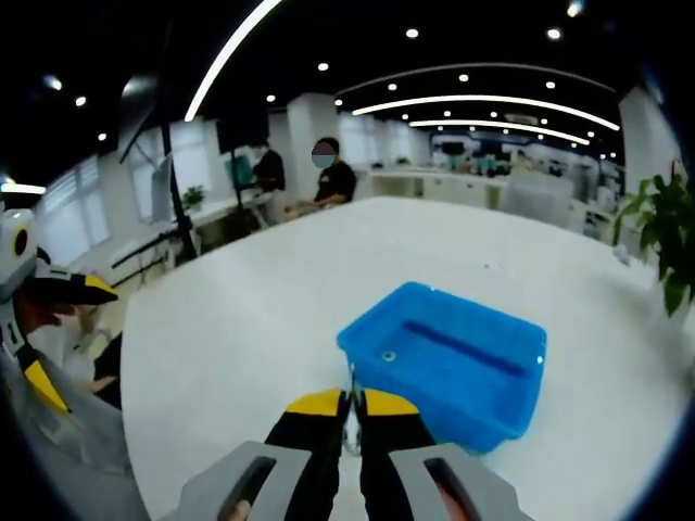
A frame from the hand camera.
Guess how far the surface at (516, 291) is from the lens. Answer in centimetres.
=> 30.7 centimetres
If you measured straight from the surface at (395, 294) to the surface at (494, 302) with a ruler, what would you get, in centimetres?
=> 17.1 centimetres
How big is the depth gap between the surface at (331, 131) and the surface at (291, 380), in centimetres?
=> 301.7 centimetres
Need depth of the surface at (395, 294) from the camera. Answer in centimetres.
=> 25.0 centimetres
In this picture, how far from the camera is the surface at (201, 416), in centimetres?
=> 16.7 centimetres
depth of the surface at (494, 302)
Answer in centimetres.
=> 29.3 centimetres
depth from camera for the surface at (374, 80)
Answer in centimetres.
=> 258.6 centimetres
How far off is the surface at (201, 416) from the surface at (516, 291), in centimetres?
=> 46.5 centimetres
